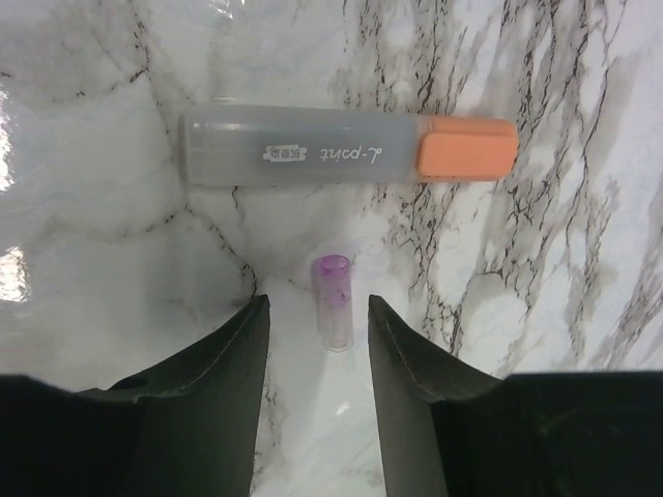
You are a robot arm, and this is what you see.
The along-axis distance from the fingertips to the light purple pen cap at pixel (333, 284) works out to 13 millimeters.
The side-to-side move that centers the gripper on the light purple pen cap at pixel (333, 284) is 6 millimeters to the right.
